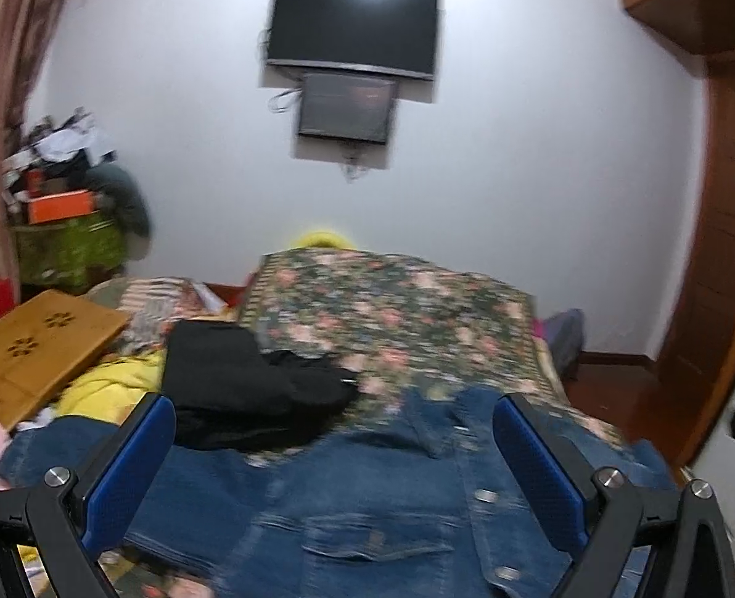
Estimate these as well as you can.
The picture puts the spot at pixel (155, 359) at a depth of 0.59 meters.
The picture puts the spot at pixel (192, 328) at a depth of 0.61 meters.
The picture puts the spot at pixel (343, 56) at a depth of 1.34 meters.
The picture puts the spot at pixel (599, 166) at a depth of 1.58 meters.
